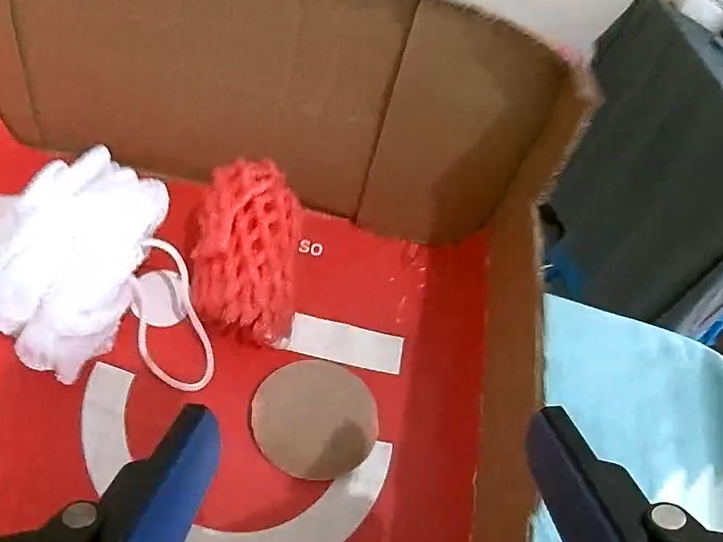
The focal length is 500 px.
To grasp the red knitted ball at (250,219), the gripper must open about 43 mm.
Taking depth into account, the red knitted ball at (250,219) and the cardboard box at (417,117) are 86 mm apart.
